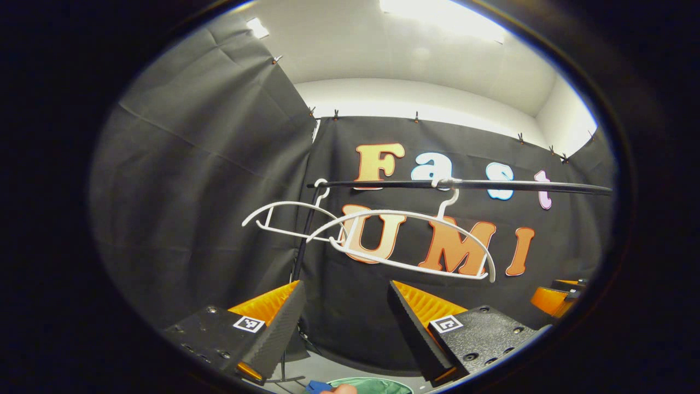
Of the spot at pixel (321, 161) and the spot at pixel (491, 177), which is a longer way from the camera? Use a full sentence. Ranking the spot at pixel (321, 161) and the spot at pixel (491, 177) by depth, the farther comes out as the spot at pixel (321, 161).
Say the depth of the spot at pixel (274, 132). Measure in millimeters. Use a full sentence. From the lens, the spot at pixel (274, 132) is about 751 mm away.
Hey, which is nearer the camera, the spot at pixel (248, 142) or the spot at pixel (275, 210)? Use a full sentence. Measured from the camera, the closer of the spot at pixel (248, 142) and the spot at pixel (275, 210) is the spot at pixel (248, 142).
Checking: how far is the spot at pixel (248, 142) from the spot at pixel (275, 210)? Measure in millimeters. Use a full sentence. The Euclidean distance from the spot at pixel (248, 142) to the spot at pixel (275, 210) measures 410 mm.
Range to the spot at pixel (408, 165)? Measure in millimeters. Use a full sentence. From where the picture was taken, the spot at pixel (408, 165) is about 880 mm away.
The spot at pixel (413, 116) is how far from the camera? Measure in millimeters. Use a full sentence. The spot at pixel (413, 116) sits 980 mm from the camera.
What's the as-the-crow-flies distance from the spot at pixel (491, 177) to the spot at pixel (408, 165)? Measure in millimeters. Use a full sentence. The straight-line distance between the spot at pixel (491, 177) and the spot at pixel (408, 165) is 493 mm.
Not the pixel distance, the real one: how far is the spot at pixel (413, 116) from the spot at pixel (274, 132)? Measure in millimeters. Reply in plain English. Straight-line distance, the spot at pixel (413, 116) to the spot at pixel (274, 132): 859 mm.
